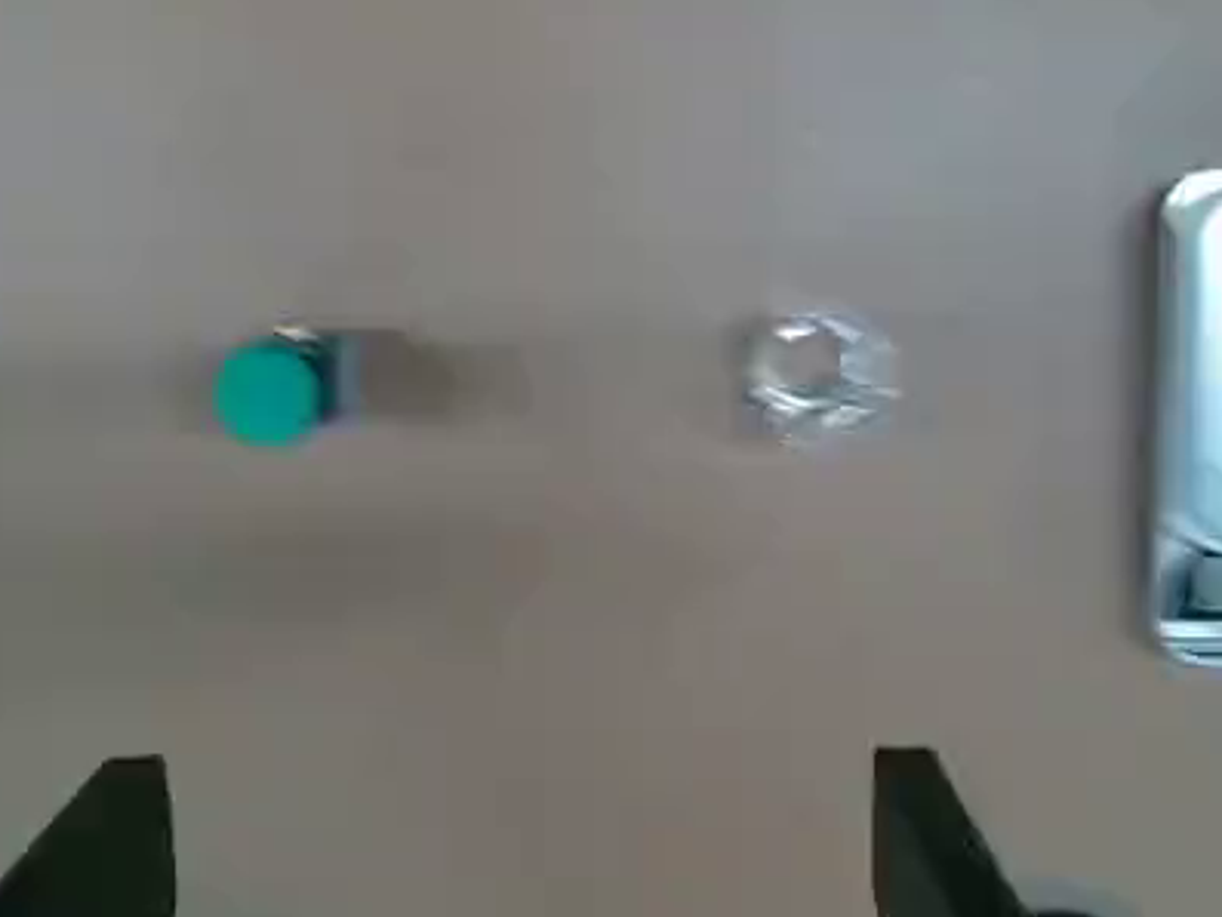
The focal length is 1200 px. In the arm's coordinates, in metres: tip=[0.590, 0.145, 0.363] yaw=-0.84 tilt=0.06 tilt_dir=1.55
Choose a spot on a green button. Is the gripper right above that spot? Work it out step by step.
Green button: pixel (269, 383)
Going straight down, the gripper lands at: (619, 408)
Error right in the picture ≈ -0.126 m
Error up in the picture ≈ 0.019 m
Picture right, in the arm's axes = (cos(yaw), sin(yaw)) = (cos(-0.84), sin(-0.84)) = (0.667, -0.745)
Picture up, in the arm's axes = (-sin(yaw), cos(yaw)) = (0.745, 0.667)
Move = error right × picture right + error up × picture up = -0.126 × (0.667, -0.745) + 0.019 × (0.745, 0.667) = (-0.070, 0.107) m
New position = tip + move = (0.590, 0.145) + (-0.070, 0.107) = (0.520, 0.252) m
Length of the move = √((-0.070)² + 0.107²) = 0.128 m
Lined up (within 0.02 m)? 0.128 ≥ 0.02, so no
